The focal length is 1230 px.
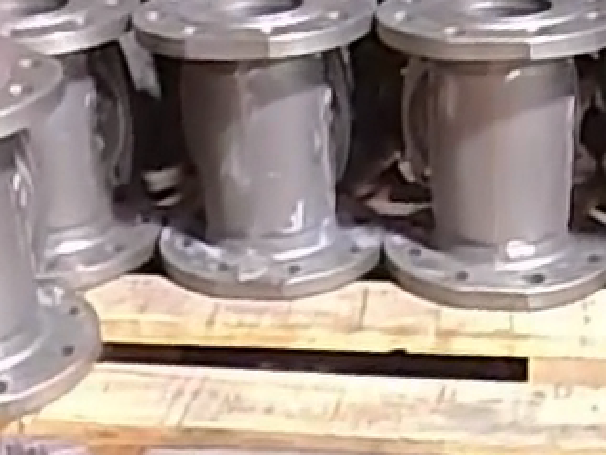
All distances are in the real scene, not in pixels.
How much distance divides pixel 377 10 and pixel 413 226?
209 mm

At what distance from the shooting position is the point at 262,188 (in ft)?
3.253

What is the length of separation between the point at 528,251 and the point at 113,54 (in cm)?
39.1

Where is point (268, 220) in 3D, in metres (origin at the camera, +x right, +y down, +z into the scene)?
(-0.028, -0.005, 1.003)

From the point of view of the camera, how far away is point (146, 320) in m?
0.976

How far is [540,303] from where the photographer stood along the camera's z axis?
0.946 metres

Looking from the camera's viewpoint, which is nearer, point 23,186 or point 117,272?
point 23,186

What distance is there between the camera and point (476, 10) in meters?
0.952

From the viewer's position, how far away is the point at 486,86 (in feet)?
3.046

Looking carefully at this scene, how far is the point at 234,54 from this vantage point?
0.904 metres

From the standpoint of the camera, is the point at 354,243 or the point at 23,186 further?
the point at 354,243

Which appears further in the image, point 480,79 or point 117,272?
point 117,272

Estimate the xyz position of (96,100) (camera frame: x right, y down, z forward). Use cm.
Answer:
(-17.0, -10.5, 101.5)

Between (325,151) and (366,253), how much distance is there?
0.093 m

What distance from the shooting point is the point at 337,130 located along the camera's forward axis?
41.22 inches

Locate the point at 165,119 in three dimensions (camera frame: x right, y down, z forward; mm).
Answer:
(-148, -116, 1327)

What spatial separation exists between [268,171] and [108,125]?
148 mm

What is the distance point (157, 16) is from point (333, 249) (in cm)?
23.5

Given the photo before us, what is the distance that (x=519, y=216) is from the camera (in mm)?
959

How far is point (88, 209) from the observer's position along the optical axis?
1047mm

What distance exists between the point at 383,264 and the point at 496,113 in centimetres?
15.9
